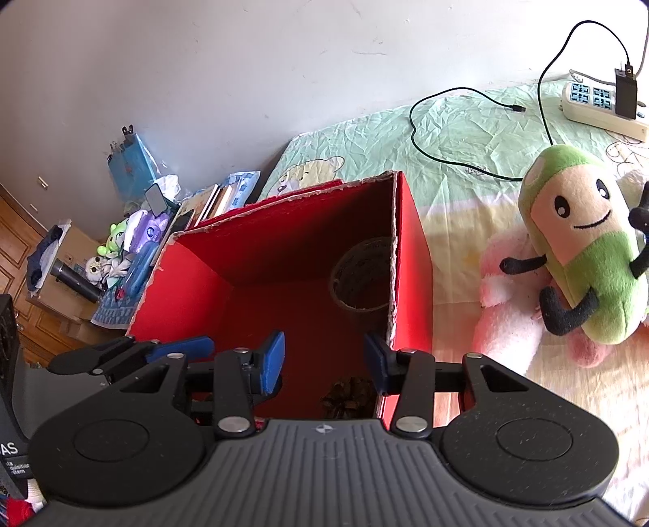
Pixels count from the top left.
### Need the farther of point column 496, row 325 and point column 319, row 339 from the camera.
point column 319, row 339

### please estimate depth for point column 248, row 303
40.3 cm

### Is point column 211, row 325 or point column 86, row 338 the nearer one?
point column 211, row 325

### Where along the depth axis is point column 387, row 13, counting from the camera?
39.2 cm

